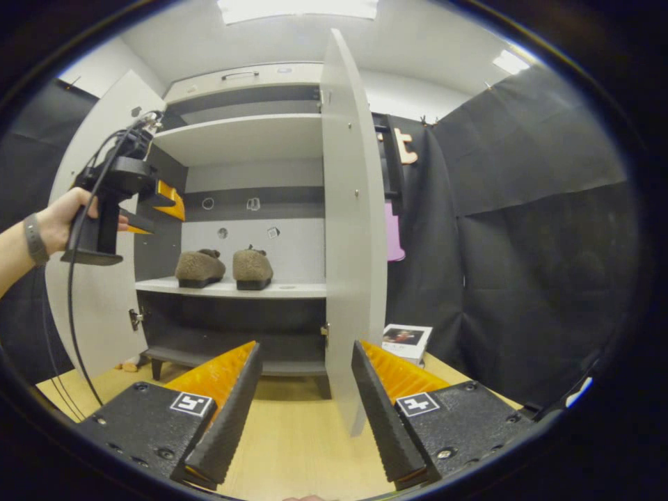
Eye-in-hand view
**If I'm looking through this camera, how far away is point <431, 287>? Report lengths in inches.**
From the lens, point <431, 287> is about 39.0 inches away.

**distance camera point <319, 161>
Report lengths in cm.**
From the lens, point <319, 161> is about 70.7 centimeters away.

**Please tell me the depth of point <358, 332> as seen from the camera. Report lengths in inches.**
Looking through the camera, point <358, 332> is about 8.5 inches away.

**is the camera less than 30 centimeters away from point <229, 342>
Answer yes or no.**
no

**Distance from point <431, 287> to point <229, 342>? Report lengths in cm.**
The distance separating point <229, 342> and point <431, 287> is roughly 89.9 centimeters.

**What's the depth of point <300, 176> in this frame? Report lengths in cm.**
The distance from the camera to point <300, 176> is 70.0 centimeters.

